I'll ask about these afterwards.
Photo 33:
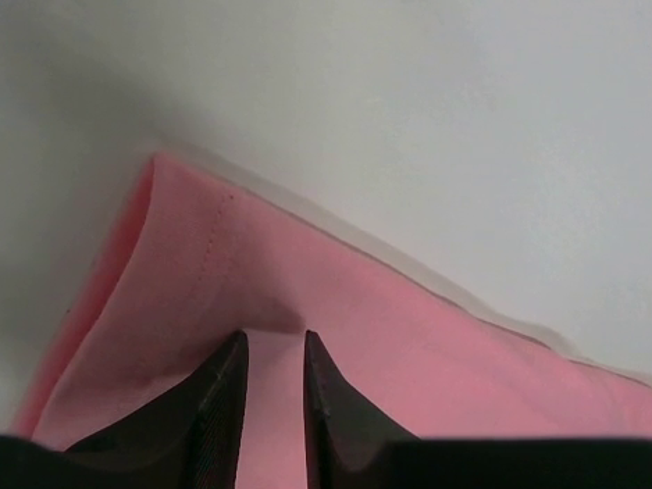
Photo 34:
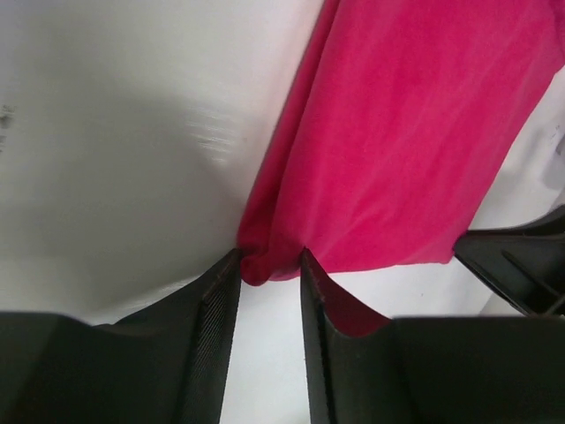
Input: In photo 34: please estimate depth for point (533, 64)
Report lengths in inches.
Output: Close to 8.9 inches.
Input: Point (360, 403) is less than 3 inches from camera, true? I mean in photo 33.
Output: no
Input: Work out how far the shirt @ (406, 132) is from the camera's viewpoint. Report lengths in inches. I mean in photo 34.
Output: Close to 6.7 inches.
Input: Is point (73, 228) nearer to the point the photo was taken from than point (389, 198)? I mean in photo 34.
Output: yes
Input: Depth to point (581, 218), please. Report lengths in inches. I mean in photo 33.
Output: About 8.8 inches.
